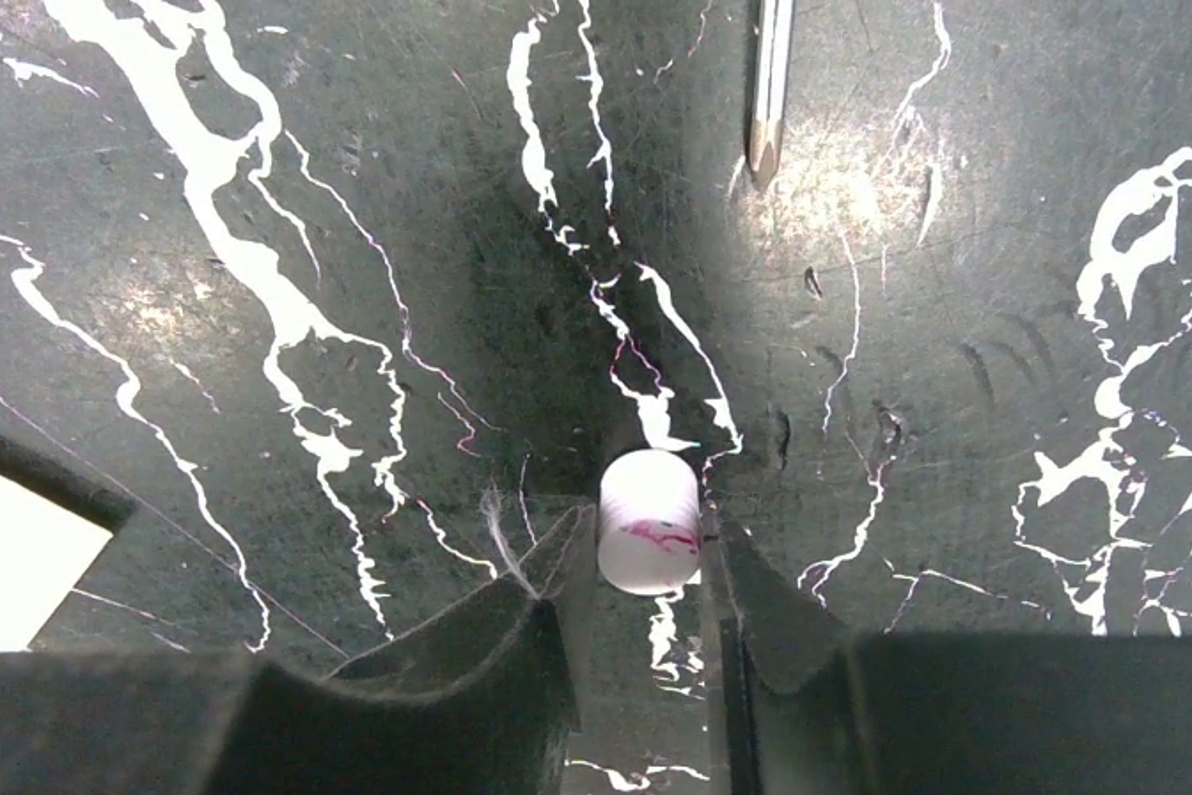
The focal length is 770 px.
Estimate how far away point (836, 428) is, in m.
0.156
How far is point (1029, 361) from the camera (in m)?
0.149
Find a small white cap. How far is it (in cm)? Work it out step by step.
Location: (646, 495)
Endpoints: (649, 449), (649, 595)
Apparent size = 595 − 449 = 146 px
Real size ≈ 2.9 cm
Depth = focal length × real size / apparent size = 770 × 2.9 / 146 = 15.3 cm
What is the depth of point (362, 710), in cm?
4.3
